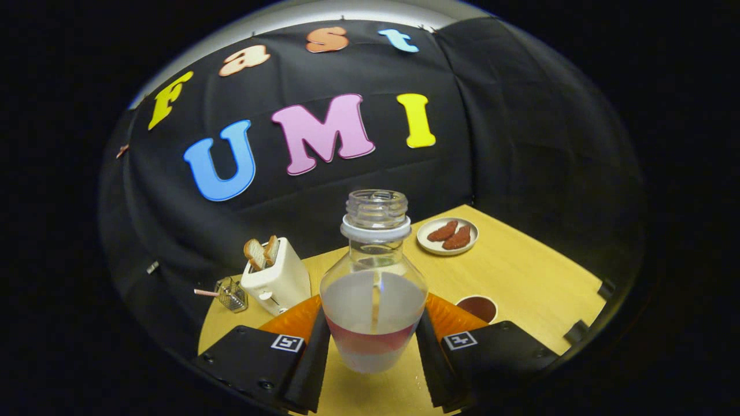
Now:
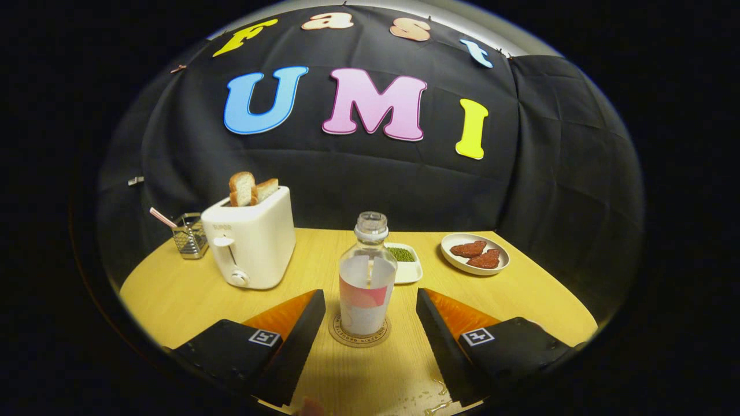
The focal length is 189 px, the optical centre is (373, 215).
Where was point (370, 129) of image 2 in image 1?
[327, 159]
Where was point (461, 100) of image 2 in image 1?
[398, 97]
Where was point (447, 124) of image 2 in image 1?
[392, 126]
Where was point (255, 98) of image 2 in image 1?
[217, 164]
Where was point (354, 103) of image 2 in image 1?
[304, 140]
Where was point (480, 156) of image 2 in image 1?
[432, 141]
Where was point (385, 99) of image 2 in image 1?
[329, 126]
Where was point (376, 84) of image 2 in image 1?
[316, 115]
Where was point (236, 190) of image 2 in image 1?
[252, 257]
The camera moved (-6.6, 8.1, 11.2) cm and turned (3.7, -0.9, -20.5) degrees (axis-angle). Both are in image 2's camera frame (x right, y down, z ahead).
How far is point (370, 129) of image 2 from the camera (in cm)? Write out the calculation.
Match in image 1: (327, 159)
Lens distortion: too large to triangulate
Depth by eye: about 56.6 cm
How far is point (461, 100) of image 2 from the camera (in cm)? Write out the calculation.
Match in image 1: (398, 97)
Lens distortion: too large to triangulate
Depth by eye: about 59.0 cm
